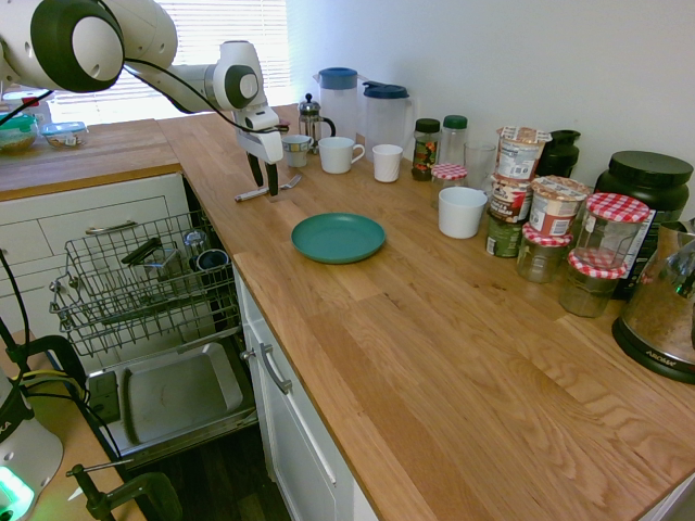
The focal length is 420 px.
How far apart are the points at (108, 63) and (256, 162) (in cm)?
59.2
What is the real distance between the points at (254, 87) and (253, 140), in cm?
14.1
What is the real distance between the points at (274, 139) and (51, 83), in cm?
48.8
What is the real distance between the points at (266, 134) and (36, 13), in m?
0.512
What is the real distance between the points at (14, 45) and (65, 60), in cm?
6.0
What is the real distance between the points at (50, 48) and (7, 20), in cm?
6.0
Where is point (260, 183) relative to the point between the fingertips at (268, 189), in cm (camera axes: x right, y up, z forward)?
-2.8, 1.9, 2.4
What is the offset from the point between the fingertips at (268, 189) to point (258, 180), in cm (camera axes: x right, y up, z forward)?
-3.0, 2.6, 1.9
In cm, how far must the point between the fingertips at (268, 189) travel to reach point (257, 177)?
4.8
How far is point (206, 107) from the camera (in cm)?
87.8
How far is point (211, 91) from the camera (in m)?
0.843
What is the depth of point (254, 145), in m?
1.007
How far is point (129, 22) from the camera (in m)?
0.581
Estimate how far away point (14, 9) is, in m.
0.460
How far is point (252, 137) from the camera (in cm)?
100.5
